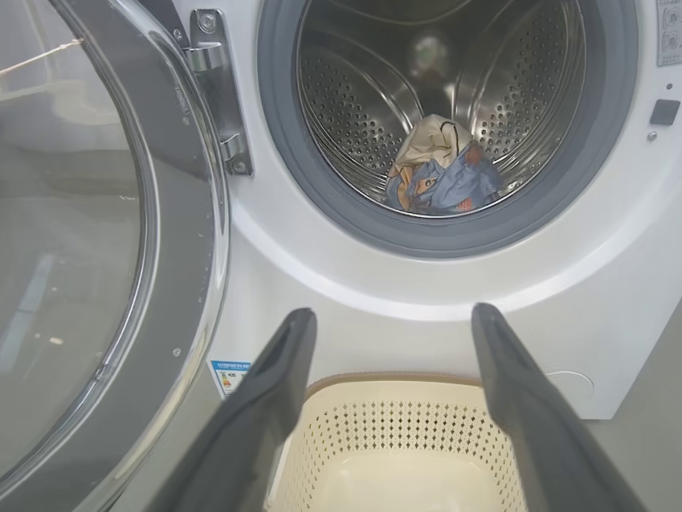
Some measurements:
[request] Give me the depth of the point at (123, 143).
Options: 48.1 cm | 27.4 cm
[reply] 27.4 cm
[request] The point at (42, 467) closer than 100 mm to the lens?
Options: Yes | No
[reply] No
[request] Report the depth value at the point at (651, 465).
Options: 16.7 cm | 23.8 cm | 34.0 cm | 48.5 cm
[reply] 48.5 cm
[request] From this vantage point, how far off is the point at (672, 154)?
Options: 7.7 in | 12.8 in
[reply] 12.8 in
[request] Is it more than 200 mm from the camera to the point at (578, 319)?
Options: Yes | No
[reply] Yes
